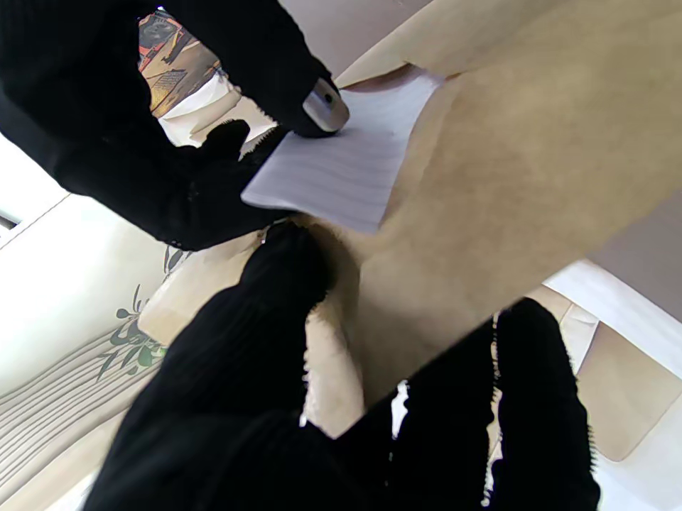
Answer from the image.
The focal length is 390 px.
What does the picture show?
Black-gloved hands are holding a small white sheet against a piece of brown paper.
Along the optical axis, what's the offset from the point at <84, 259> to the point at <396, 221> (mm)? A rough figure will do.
-748 millimetres
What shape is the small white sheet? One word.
Rectangular
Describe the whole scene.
Two hands in black gloves hold a brown paper item and a small white sheet with faint lines. More brown and white paper-like pieces lie around them. A pale surface with a green leaf design and dark lines is visible on the left.
